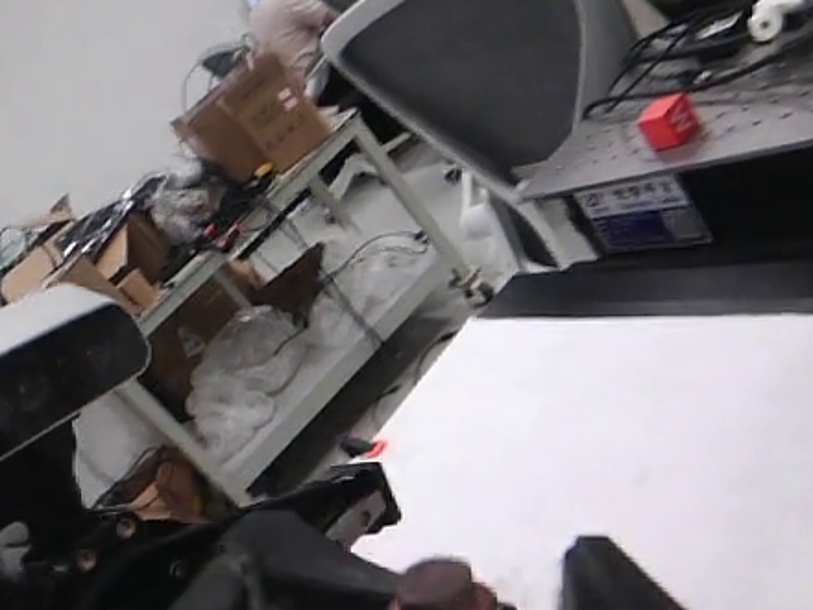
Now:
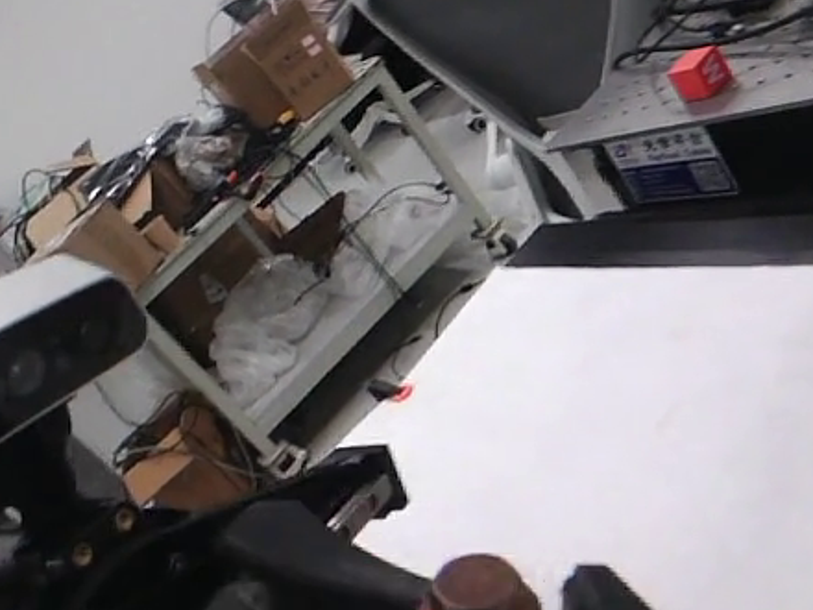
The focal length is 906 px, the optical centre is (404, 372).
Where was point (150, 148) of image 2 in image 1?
[127, 203]
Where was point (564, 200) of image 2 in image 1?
[540, 249]
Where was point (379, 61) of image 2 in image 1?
[356, 114]
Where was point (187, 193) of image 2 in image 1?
[164, 246]
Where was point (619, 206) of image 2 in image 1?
[592, 255]
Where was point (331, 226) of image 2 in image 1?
[309, 277]
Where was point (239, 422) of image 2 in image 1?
[217, 476]
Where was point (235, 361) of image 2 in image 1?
[213, 414]
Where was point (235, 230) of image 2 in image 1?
[213, 282]
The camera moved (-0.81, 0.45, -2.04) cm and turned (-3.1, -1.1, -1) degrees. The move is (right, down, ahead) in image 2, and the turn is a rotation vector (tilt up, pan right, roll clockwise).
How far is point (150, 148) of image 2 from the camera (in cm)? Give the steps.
Match in image 1: (127, 203)
Lens distortion: small
Without the rotation = (127, 203) rotated by (3.1, 1.1, 1) degrees = (146, 148)
Parallax in x = 146 - 150 = -4 px, too small to triangulate
Depth by eye ~ 290.8 cm
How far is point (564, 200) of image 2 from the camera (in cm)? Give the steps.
Match in image 1: (540, 249)
Lens distortion: small
Without the rotation = (540, 249) rotated by (3.1, 1.1, 1) degrees = (562, 201)
Parallax in x = 562 - 564 = -2 px, too small to triangulate
Depth by eye ~ 164.8 cm
